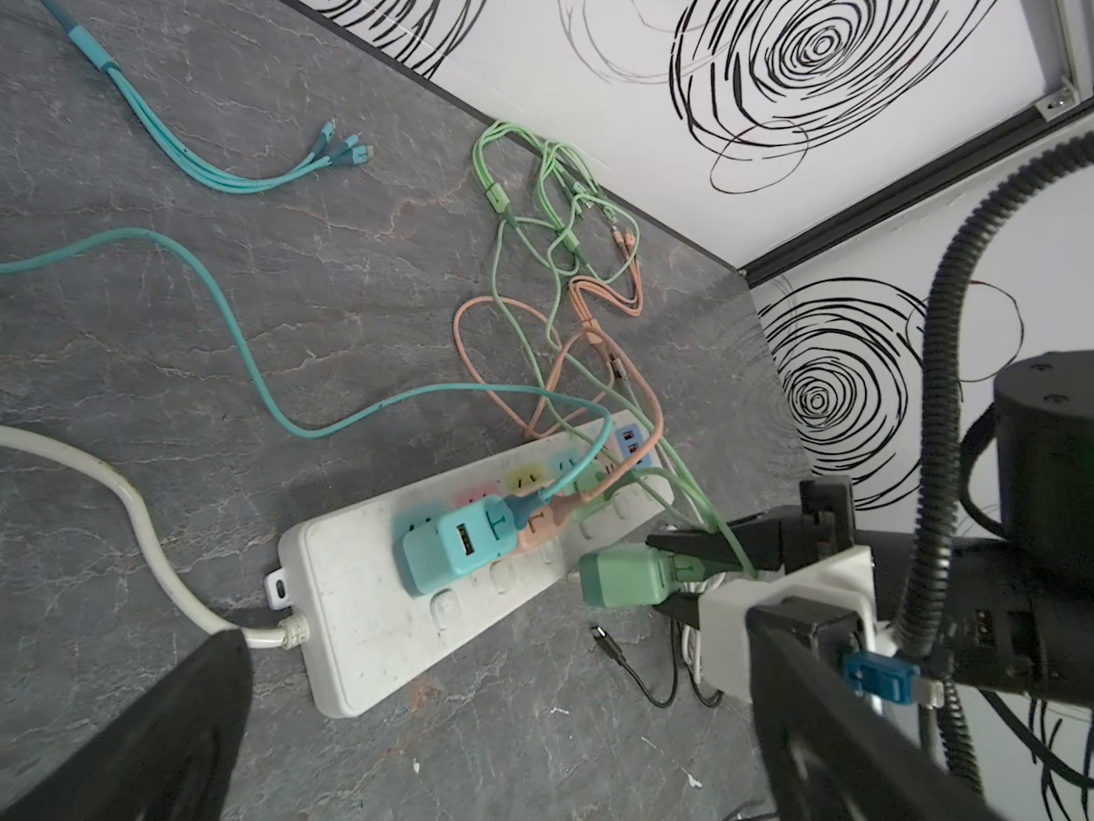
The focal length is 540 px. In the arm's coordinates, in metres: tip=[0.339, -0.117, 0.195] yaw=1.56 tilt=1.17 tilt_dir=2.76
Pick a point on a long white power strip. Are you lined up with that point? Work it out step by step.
Long white power strip: pixel (380, 634)
Going straight down, the gripper lands at: (197, 682)
Offset right in the picture ≈ 0.064 m
Offset up in the picture ≈ 0.018 m
Picture right, in the arm's axes = (cos(yaw), sin(yaw)) = (cos(1.56), sin(1.56)) = (0.011, 1.000)
Picture up, in the arm's axes = (-sin(yaw), cos(yaw)) = (-1.000, 0.011)
Move = offset right × picture right + offset up × picture up = 0.064 × (0.011, 1.000) + 0.018 × (-1.000, 0.011) = (-0.017, 0.064) m
New position = tip + move = (0.339, -0.117) + (-0.017, 0.064) = (0.322, -0.053) m
Distance to move = √((-0.017)² + 0.064²) = 0.066 m
Lined up (within 0.02 m)? 0.066 ≥ 0.02, so no
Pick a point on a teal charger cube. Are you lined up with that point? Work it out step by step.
Teal charger cube: pixel (467, 536)
Going straight down, the gripper lands at: (197, 682)
Offset right in the picture ≈ 0.079 m
Offset up in the picture ≈ 0.052 m
Picture right, in the arm's axes = (cos(yaw), sin(yaw)) = (cos(1.56), sin(1.56)) = (0.011, 1.000)
Picture up, in the arm's axes = (-sin(yaw), cos(yaw)) = (-1.000, 0.011)
Move = offset right × picture right + offset up × picture up = 0.079 × (0.011, 1.000) + 0.052 × (-1.000, 0.011) = (-0.051, 0.080) m
New position = tip + move = (0.339, -0.117) + (-0.051, 0.080) = (0.288, -0.037) m
Distance to move = √((-0.051)² + 0.080²) = 0.095 m
Lined up (within 0.02 m)? 0.095 ≥ 0.02, so no
